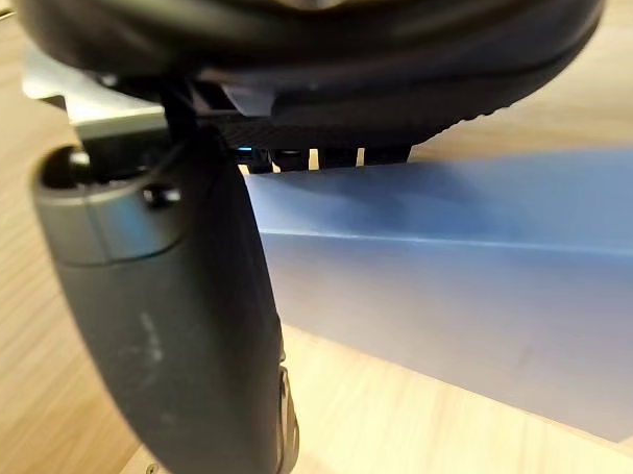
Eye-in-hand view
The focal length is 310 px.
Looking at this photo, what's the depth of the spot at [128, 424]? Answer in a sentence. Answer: The spot at [128, 424] has a depth from the camera of 2.6 in.
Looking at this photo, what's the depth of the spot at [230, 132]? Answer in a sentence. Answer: The spot at [230, 132] has a depth from the camera of 3.0 in.
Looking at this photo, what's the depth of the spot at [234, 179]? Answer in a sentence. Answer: The spot at [234, 179] has a depth from the camera of 2.5 in.
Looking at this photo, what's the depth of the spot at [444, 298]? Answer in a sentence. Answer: The spot at [444, 298] has a depth from the camera of 5.1 in.
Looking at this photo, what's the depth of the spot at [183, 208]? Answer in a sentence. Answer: The spot at [183, 208] has a depth from the camera of 2.0 in.
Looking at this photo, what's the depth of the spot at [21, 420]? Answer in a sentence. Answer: The spot at [21, 420] has a depth from the camera of 8.9 in.
